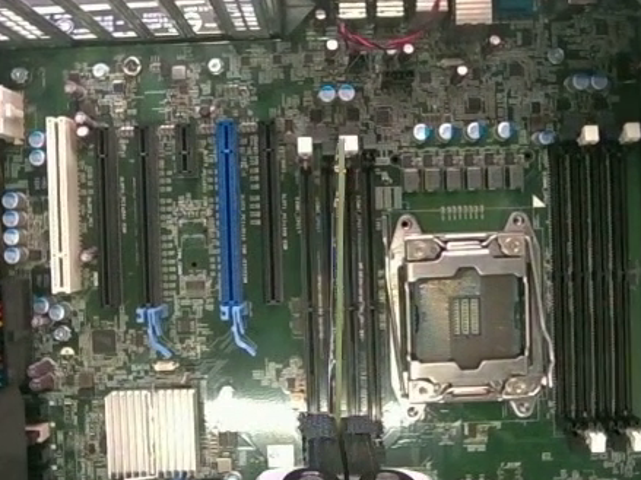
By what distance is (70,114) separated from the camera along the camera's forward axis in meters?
0.291

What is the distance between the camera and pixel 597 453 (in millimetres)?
301

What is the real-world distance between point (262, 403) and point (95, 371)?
3.46 inches

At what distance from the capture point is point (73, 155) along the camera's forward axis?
287mm

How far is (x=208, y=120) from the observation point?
0.958 feet

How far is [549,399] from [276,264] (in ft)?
0.513

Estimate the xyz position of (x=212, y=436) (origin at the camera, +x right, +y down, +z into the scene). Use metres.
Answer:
(-0.056, 0.102, 0.298)

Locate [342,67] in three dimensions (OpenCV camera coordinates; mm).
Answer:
(11, -88, 291)

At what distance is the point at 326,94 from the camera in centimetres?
28.4

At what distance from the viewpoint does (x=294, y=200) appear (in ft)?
0.965

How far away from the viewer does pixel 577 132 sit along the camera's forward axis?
0.279 meters

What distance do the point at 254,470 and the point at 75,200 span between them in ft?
0.545

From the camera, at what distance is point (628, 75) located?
29.3 centimetres

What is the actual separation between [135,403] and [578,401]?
22.4cm
